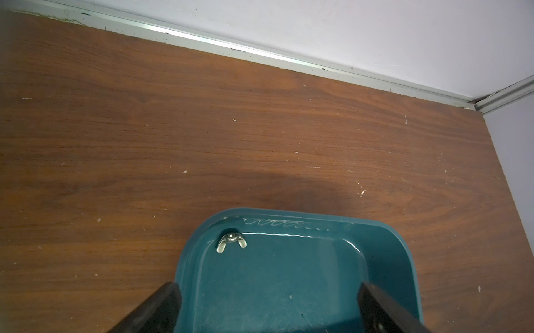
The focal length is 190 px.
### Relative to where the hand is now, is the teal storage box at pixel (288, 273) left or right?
right

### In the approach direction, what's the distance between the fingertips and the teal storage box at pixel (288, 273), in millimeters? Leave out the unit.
93

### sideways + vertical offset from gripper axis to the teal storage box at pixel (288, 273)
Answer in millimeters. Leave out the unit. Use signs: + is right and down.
(25, 108)

